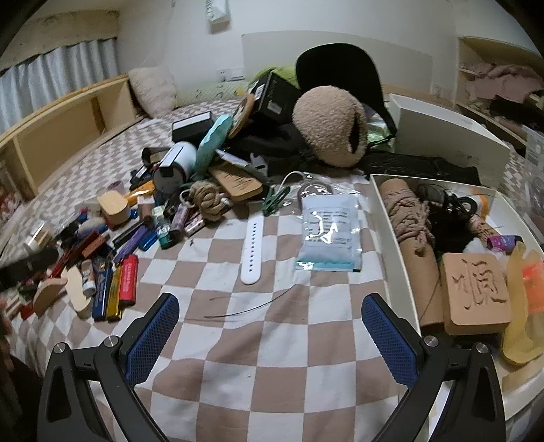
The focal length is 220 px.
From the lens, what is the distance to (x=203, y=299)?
0.190 metres

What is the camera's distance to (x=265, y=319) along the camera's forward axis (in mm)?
167

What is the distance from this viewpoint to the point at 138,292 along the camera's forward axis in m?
0.199

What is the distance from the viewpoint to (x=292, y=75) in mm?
410

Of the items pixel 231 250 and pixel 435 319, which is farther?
pixel 231 250

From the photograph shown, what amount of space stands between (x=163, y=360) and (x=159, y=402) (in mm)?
41

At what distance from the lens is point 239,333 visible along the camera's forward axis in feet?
0.523

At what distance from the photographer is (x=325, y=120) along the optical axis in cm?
31.4

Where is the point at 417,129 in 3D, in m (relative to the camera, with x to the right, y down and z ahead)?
(0.296, -0.193, 0.339)

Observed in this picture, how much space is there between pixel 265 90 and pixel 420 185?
30.1 centimetres

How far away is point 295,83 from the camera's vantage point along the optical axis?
0.383 m

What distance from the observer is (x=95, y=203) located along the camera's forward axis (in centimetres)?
31.6

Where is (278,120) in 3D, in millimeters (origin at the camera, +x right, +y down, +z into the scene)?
(13, -184, 363)

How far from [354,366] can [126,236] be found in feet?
1.096

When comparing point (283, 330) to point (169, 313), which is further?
point (283, 330)

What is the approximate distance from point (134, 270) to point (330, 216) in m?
0.242

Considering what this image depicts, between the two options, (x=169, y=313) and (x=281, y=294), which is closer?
(x=169, y=313)

